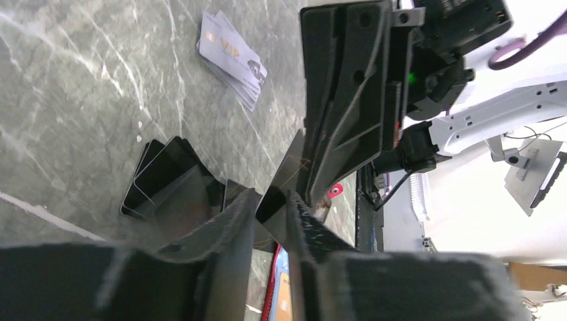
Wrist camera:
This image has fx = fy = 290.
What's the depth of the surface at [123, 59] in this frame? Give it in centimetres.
roughly 20.4 cm

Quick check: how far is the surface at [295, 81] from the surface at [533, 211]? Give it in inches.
roughly 27.1 in

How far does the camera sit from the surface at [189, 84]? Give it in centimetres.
roughly 25.0 cm

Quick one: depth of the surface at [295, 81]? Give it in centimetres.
roughly 42.7 cm

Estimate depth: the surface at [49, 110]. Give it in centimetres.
roughly 15.9 cm

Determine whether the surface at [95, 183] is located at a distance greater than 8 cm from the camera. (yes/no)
yes

